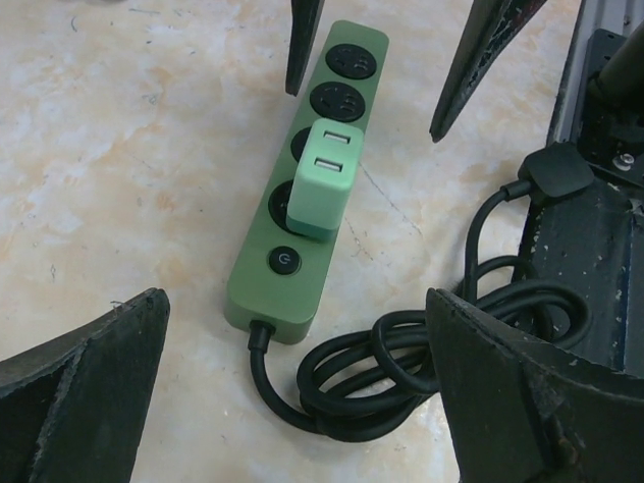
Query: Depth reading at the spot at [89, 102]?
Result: The distance from the camera to the spot at [89, 102] is 28.5cm.
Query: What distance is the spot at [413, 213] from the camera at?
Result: In camera coordinates, the spot at [413, 213] has a depth of 29.1cm.
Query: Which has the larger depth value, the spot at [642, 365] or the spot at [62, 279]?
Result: Given the spot at [642, 365] and the spot at [62, 279], the farther one from the lens is the spot at [642, 365].
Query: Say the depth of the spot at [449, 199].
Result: The spot at [449, 199] appears at a camera distance of 30.4cm.
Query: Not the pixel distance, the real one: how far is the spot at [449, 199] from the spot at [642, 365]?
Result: Measured in 3D, the distance from the spot at [449, 199] to the spot at [642, 365] is 14.5cm.
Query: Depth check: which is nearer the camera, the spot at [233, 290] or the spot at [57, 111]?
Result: Comparing how far the spot at [233, 290] and the spot at [57, 111] are from the camera, the nearer is the spot at [233, 290].
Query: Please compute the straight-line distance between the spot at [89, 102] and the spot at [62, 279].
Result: Measured point to point, the spot at [89, 102] and the spot at [62, 279] are 13.2cm apart.
